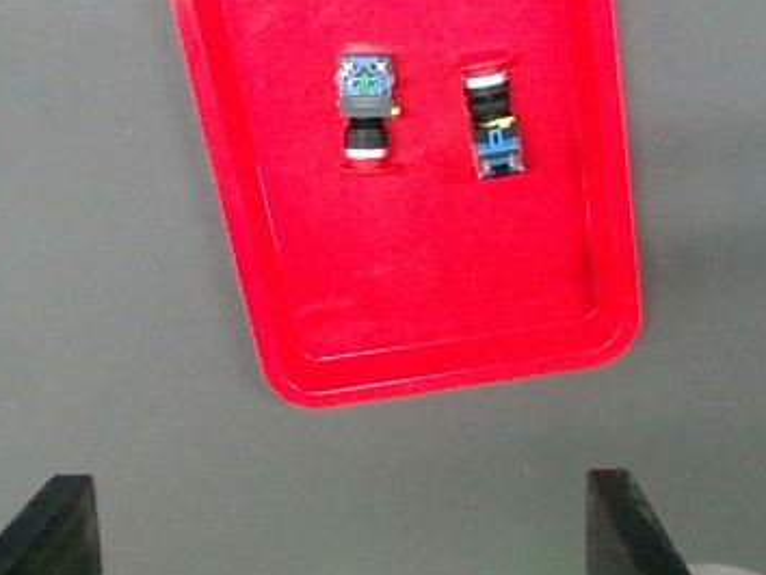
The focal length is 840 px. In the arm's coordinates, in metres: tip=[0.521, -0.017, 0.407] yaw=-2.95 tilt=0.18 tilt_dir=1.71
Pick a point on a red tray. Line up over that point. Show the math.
Red tray: at (416, 288)
Where the gripper would land: (387, 142)
Gap right in the image: about 0.017 m
Gap up in the image: about -0.110 m
Image right, in the arm's axes = (cos(yaw), sin(yaw)) = (cos(-2.95), sin(-2.95)) = (-0.982, -0.190)
Image up, in the arm's axes = (-sin(yaw), cos(yaw)) = (0.190, -0.982)
Move = gap right * image right + gap up * image up = 0.017 * (-0.982, -0.190) + (-0.110) * (0.190, -0.982) = (-0.038, 0.105) m
Target = tip + move = (0.521, -0.017) + (-0.038, 0.105) = (0.483, 0.088) m
Length of the move = sqrt((-0.038)^2 + 0.105^2) = 0.112 m
Already lined up (within 0.02 m)? 0.112 >= 0.02, so no
